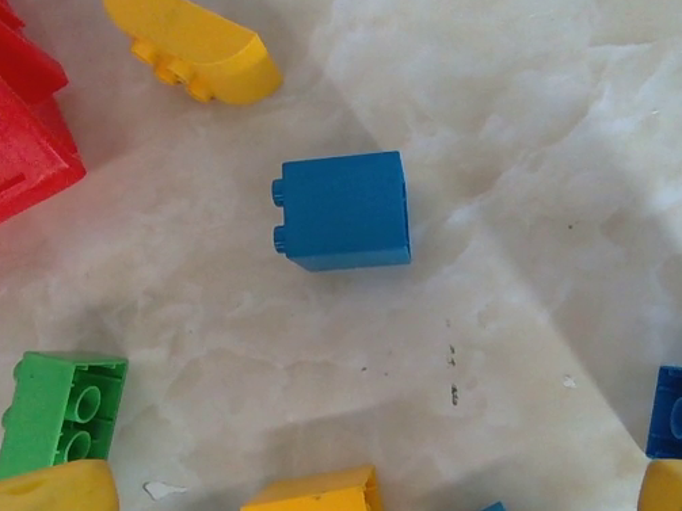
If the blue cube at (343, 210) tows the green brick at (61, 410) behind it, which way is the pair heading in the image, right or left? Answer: Right
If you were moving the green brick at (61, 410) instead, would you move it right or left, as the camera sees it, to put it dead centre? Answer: Right
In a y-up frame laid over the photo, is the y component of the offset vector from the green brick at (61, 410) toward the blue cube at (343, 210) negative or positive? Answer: Positive
